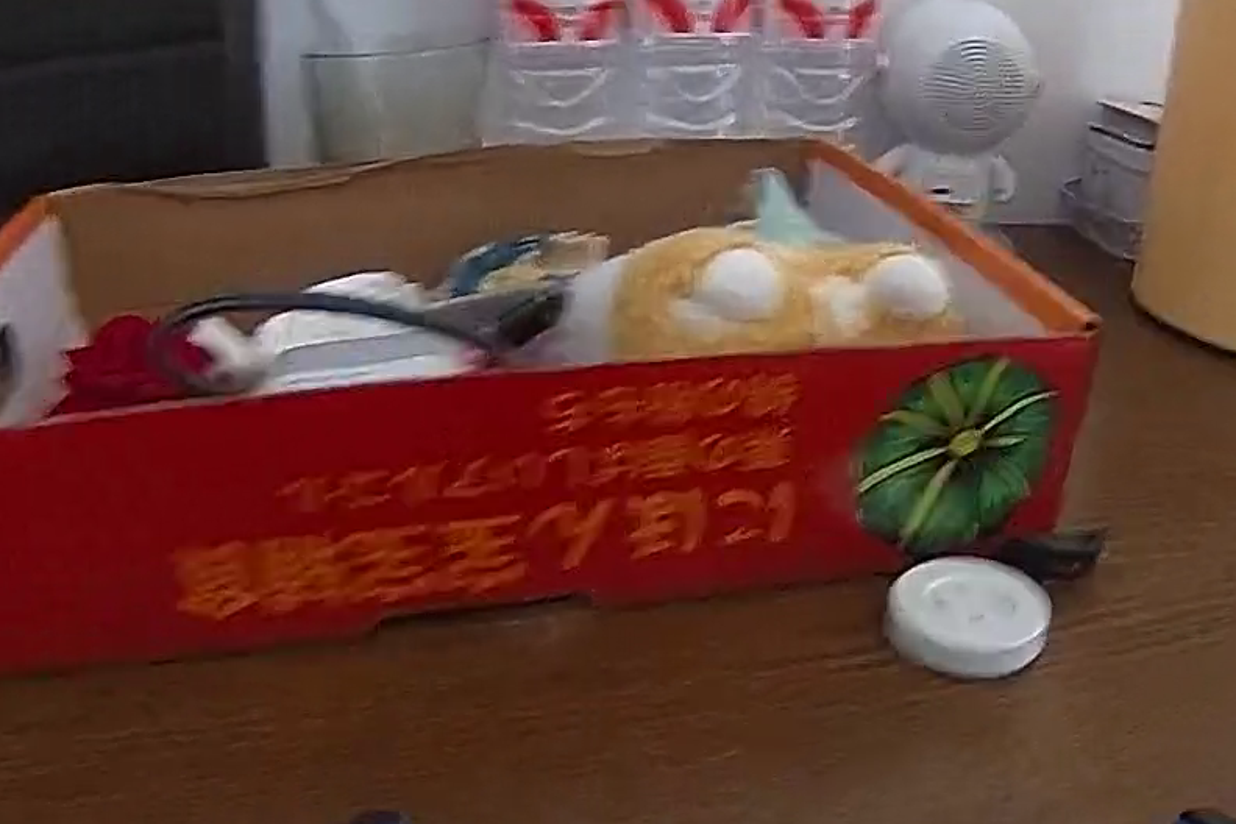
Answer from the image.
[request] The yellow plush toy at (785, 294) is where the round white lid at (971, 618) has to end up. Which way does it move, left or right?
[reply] left
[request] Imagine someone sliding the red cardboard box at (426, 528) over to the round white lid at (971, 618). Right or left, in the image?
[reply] right
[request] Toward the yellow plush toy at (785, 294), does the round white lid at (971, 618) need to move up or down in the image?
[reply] up
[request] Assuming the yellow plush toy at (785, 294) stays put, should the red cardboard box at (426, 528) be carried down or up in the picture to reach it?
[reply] up
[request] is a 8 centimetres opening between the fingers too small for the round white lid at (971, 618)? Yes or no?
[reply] no
